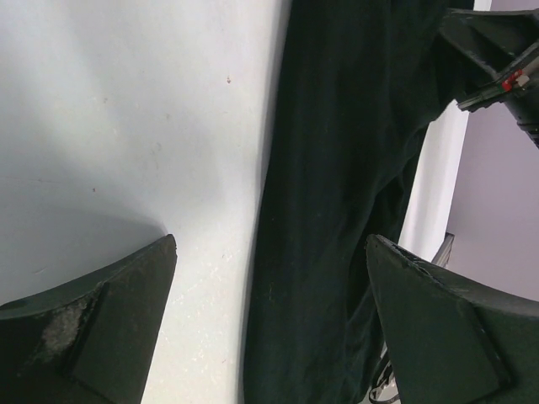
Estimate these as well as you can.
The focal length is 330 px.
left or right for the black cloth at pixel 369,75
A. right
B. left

A.

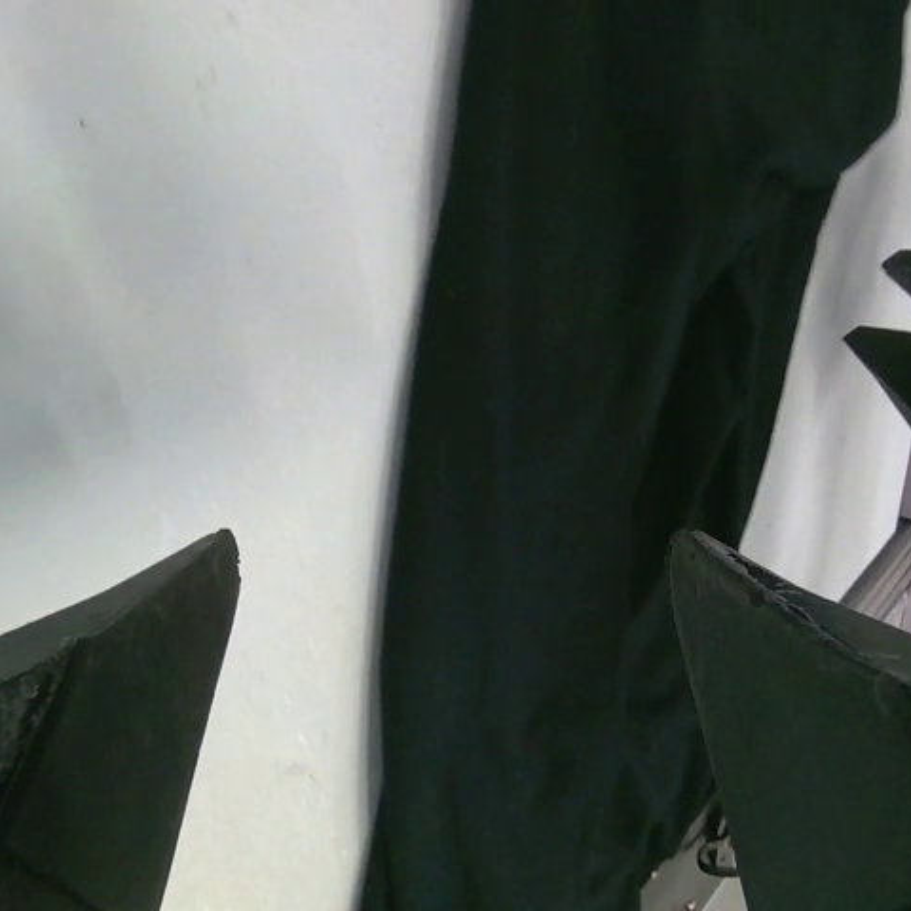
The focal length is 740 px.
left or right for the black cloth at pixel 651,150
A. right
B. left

A.

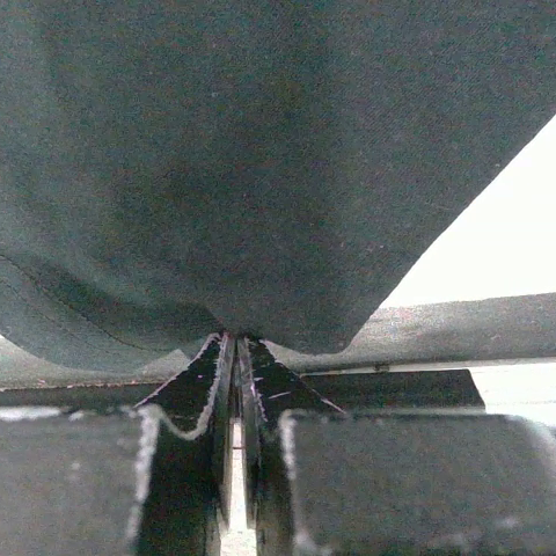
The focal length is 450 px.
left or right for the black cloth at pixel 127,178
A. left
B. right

A.

